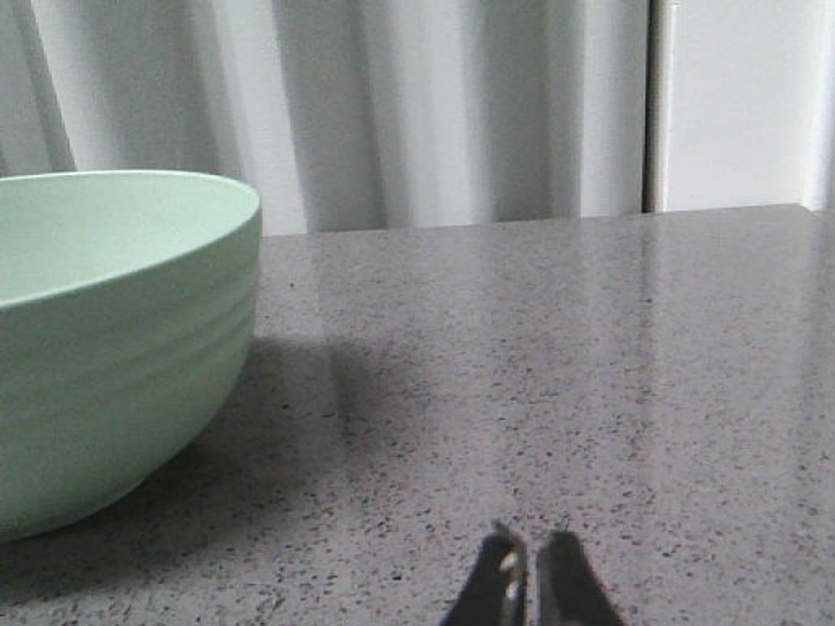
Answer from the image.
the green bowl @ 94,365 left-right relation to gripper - Left.
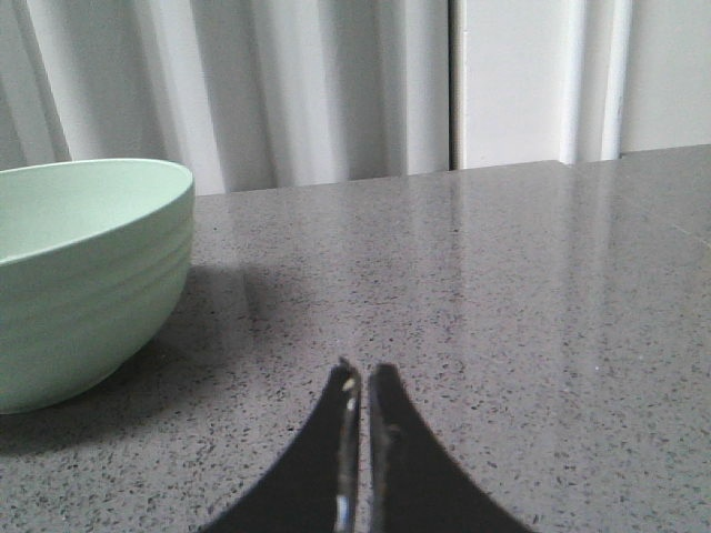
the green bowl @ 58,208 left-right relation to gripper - Left.
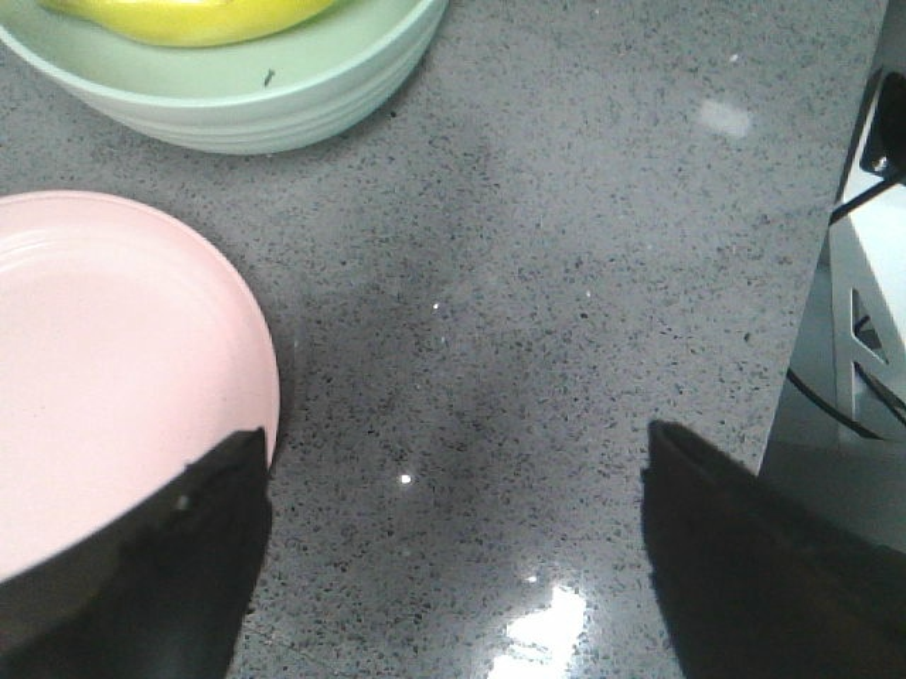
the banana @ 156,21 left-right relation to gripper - Left.
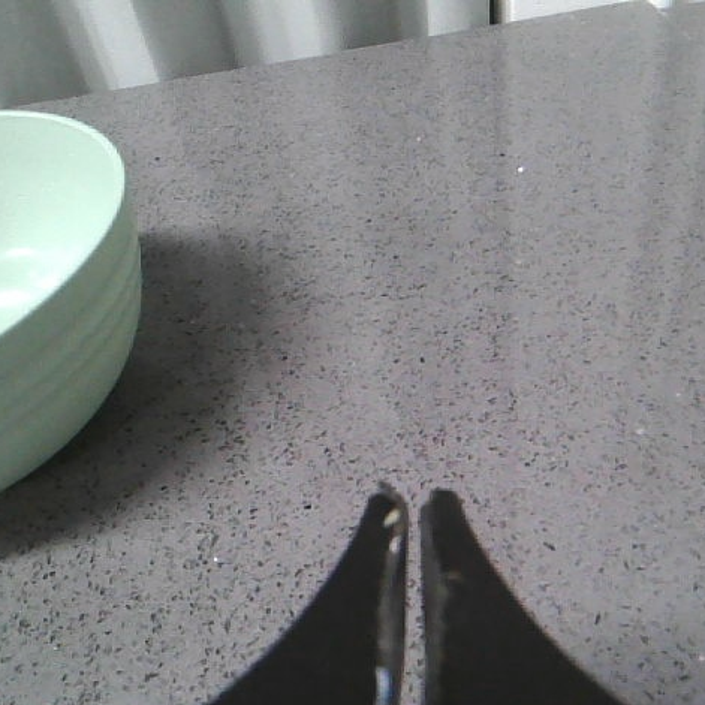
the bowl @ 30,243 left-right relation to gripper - Left.
